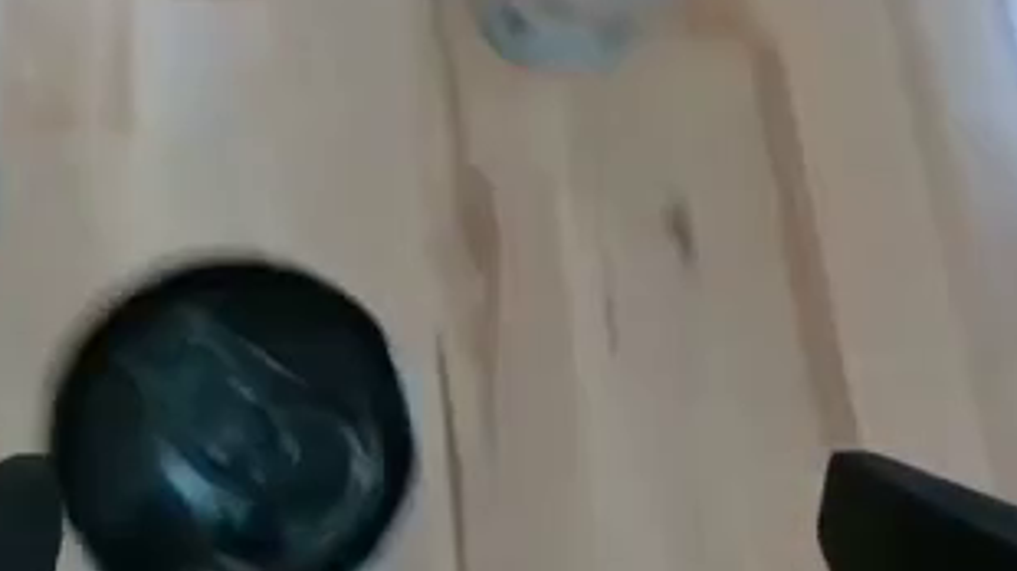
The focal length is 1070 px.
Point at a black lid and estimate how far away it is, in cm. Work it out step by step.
Location: (228, 421)
Edge pixels: (54, 441), (411, 441)
Span in the image = 411 − 54 = 357 px
Real span ≈ 5.2 cm
Depth = focal length × real span ÷ span in the image = 1070 × 5.2 ÷ 357 = 15.6 cm
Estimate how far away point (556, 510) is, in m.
0.32
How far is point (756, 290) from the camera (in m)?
0.34
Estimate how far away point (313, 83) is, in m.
0.34
